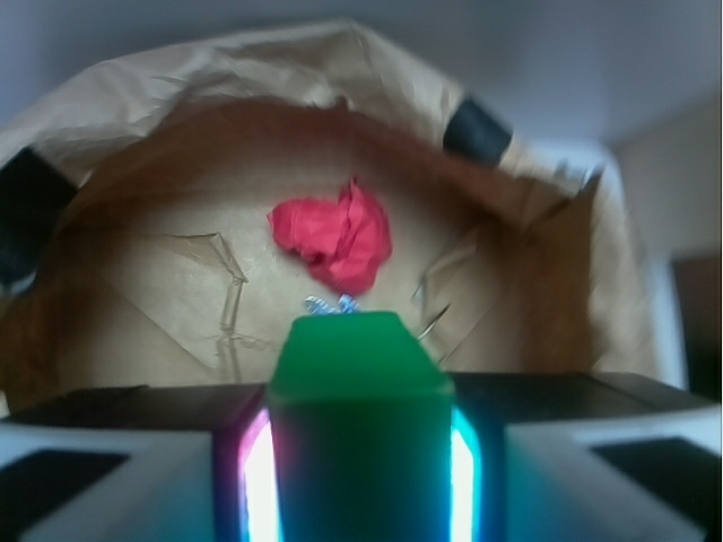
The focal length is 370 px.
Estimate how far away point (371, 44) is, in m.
0.111
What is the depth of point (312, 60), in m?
0.112
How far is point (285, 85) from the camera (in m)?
0.115
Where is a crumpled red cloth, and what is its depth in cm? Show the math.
Location: (333, 237)
Edges: (304, 199), (376, 275)
Apparent size = sqrt((376 - 304)^2 + (275 - 199)^2) = 105 px
Physical size ≈ 4.6 cm
Depth = focal length * physical size / apparent size = 370 * 4.6 / 105 = 16.2 cm
